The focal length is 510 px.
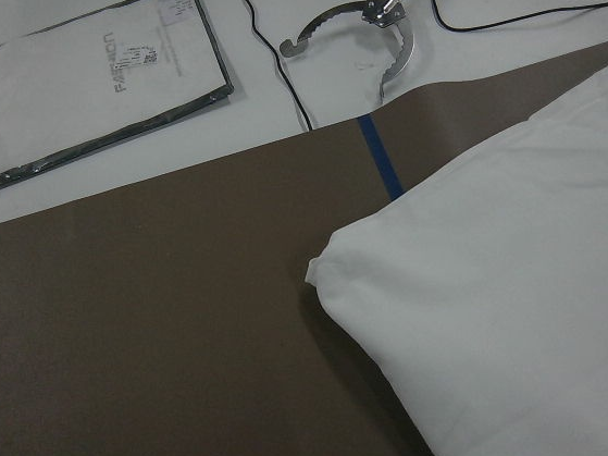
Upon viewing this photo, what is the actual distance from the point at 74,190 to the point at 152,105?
13.1 cm

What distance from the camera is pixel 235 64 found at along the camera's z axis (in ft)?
1.983

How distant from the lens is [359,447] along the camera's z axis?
266 mm

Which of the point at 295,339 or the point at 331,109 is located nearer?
the point at 295,339

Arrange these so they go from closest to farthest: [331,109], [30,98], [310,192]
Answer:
1. [310,192]
2. [331,109]
3. [30,98]

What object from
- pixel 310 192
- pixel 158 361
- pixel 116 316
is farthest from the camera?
pixel 310 192

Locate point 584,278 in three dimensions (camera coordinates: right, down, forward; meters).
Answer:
(0.163, 0.029, 0.290)

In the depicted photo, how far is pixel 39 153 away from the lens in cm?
57.3

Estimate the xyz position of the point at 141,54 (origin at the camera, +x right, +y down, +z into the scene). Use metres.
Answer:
(-0.204, -0.218, 0.637)

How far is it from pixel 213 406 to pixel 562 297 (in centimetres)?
20.8

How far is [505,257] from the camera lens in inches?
12.09

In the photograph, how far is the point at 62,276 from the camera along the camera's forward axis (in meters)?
0.355

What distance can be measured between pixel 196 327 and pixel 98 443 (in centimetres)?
8.3

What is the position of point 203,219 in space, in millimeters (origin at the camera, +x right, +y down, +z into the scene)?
(-71, -6, 360)

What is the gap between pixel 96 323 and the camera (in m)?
0.331

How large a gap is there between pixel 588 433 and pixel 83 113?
58.1cm

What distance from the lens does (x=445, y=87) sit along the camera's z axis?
37.9cm

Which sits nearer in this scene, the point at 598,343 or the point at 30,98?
the point at 598,343

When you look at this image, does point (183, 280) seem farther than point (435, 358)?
Yes

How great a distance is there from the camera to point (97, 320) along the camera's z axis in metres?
0.333

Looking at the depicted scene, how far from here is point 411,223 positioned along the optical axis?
31.7 centimetres

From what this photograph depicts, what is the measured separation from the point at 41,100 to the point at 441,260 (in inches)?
21.32

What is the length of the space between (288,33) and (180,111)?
0.169 metres
